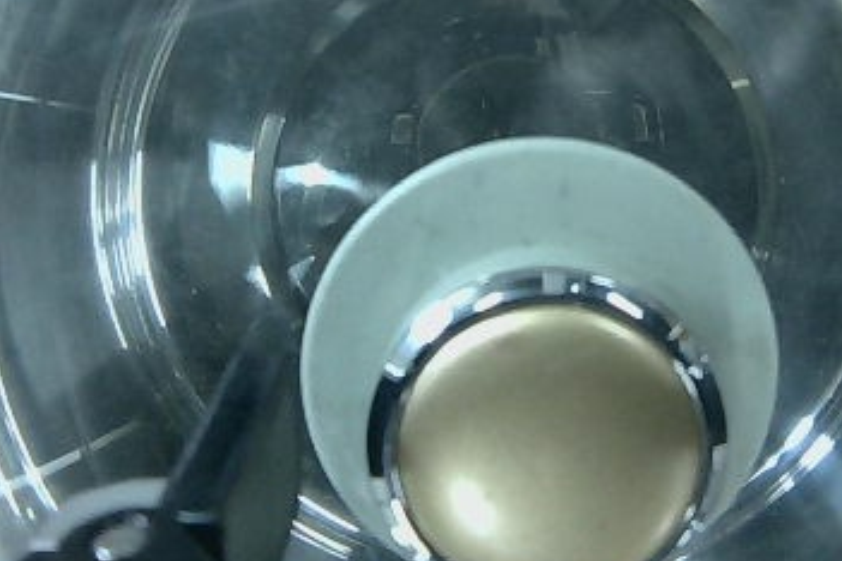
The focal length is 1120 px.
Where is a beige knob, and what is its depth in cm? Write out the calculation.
Pixel: (548, 456)
Endpoints: (408, 510), (689, 391)
Size in pixels = √((689 - 408)² + (510 - 391)²) = 305 px
True size ≈ 3.7 cm
Distance = focal length × true size / size in pixels = 1120 × 3.7 / 305 = 13.6 cm
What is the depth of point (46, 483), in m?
0.198
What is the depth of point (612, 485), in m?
0.136
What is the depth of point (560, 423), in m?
0.135
